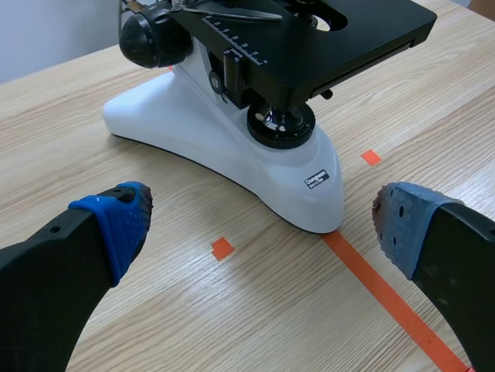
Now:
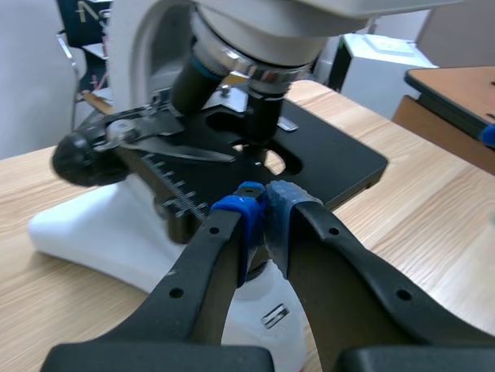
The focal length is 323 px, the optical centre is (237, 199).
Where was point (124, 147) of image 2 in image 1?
[186, 10]
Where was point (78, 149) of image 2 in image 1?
[143, 28]
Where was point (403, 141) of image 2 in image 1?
[473, 26]
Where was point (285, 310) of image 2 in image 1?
[326, 175]
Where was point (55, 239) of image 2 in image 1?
[125, 121]
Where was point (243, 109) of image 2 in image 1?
out of view
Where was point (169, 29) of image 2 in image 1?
out of view
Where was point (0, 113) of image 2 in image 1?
[53, 29]
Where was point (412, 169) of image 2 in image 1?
[478, 58]
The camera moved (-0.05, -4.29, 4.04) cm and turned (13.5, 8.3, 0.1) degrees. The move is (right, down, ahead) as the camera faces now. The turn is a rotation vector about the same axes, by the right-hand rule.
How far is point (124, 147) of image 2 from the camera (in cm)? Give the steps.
In image 1: (186, 10)
Lens distortion: small
Corrected for the turn = (186, 10) rotated by (-13.5, -8.3, -0.1) degrees = (144, 97)
Shift in y = 97 − 147 = -50 px
Pixels from centre = 97 − 199 = -102 px
Depth = (focal length × move down − pixels from centre × move ahead) / shift = (323 × (-4.29) − (-102) × 4.04) / (-50) = (-1385.67 − (-412.08)) / (-50) = -973.59 / (-50) = 19.5 cm
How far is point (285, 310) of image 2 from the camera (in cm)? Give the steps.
In image 1: (326, 175)
Lens distortion: small
Corrected for the turn = (326, 175) rotated by (-13.5, -8.3, -0.1) degrees = (278, 251)
Shift in y = 251 − 310 = -59 px
Pixels from centre = 251 − 199 = 52 px
Depth = (focal length × move down − pixels from centre × move ahead) / shift = (323 × (-4.29) − 52 × 4.04) / (-59) = (-1385.67 − 210.08) / (-59) = -1595.75 / (-59) = 27.0 cm
